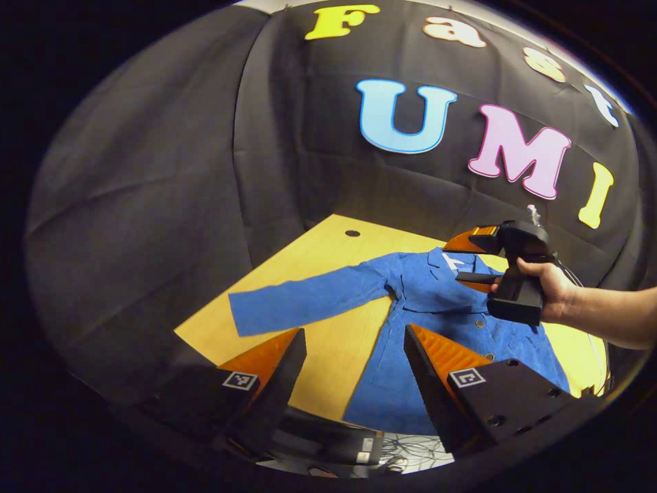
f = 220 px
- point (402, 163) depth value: 24.8 in
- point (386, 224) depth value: 30.7 in
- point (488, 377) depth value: 2.2 in
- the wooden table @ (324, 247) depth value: 23.3 in
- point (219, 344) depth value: 11.9 in
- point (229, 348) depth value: 11.8 in
